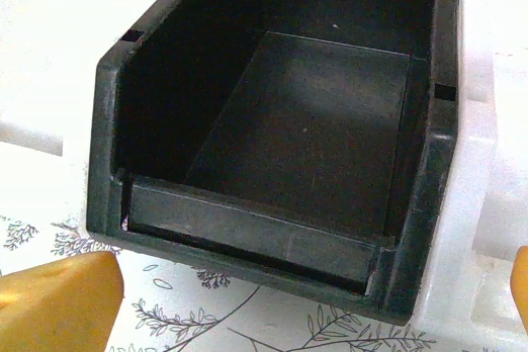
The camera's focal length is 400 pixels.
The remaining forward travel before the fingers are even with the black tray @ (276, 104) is 139 mm.
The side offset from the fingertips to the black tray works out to 21 mm to the left.
